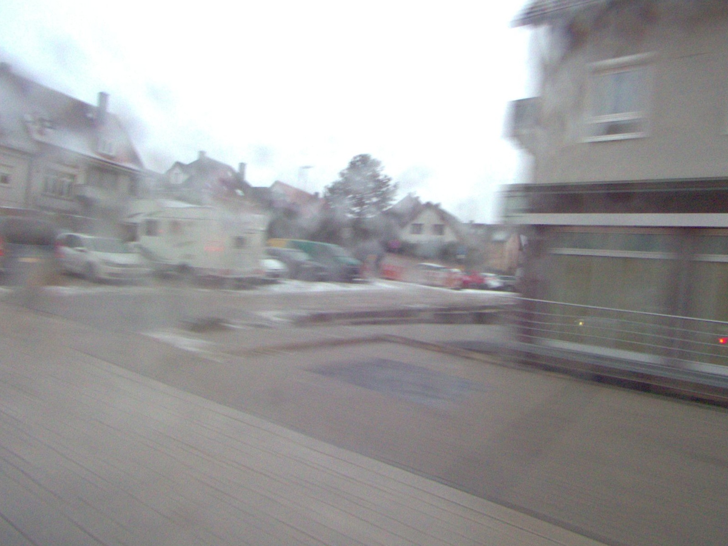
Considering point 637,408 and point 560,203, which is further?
point 560,203

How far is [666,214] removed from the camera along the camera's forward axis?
27.4 feet

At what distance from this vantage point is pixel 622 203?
8902mm

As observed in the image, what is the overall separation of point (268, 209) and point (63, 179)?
25.0 meters

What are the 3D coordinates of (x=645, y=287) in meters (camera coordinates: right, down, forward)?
(5.39, 0.27, 8.66)

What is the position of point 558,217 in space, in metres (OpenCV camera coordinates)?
(4.06, -1.12, 9.44)

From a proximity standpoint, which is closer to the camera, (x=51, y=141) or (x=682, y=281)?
(x=682, y=281)

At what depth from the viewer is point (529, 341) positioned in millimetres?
9711

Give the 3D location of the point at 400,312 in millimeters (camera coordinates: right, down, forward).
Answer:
(1143, 1188, 14026)

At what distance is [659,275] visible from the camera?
28.1ft

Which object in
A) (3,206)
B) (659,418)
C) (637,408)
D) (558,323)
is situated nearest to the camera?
(659,418)

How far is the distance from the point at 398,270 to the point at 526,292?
22.7 metres

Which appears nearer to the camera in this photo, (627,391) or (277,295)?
(627,391)

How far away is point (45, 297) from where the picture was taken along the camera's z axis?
9.99 meters

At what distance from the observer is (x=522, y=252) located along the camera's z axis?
32.7ft

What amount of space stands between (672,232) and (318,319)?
7638 mm

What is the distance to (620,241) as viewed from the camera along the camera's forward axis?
29.4 feet

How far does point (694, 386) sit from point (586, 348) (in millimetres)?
2208

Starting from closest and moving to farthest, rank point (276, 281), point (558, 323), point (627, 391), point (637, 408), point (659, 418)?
point (659, 418) < point (637, 408) < point (627, 391) < point (558, 323) < point (276, 281)

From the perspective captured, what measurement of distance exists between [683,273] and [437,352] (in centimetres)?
470

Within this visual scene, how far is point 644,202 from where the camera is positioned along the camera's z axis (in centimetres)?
868

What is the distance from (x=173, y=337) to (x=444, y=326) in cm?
884

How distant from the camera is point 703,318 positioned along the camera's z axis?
26.7 ft
